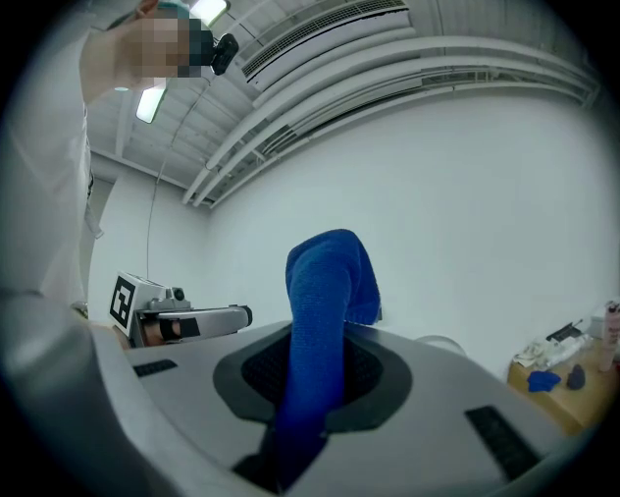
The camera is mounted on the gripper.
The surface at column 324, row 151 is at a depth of 1125 millimetres.
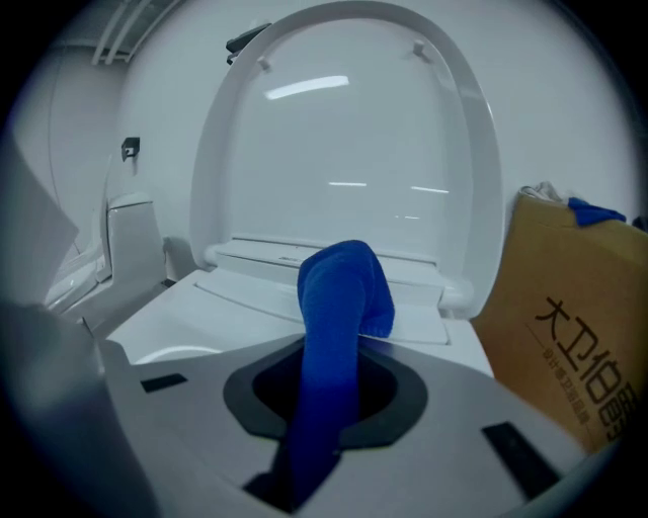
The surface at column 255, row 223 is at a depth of 215 millimetres.
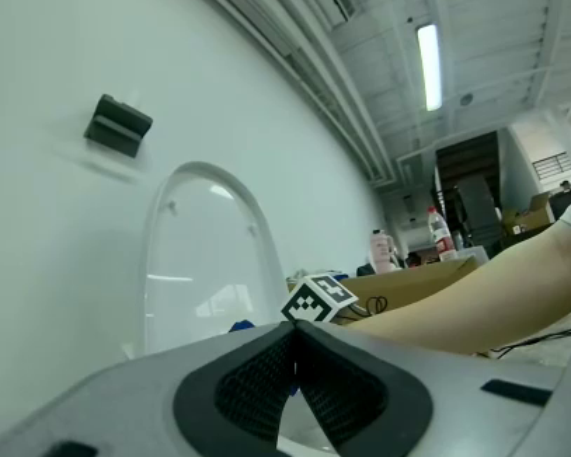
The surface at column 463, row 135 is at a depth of 2760 millimetres.
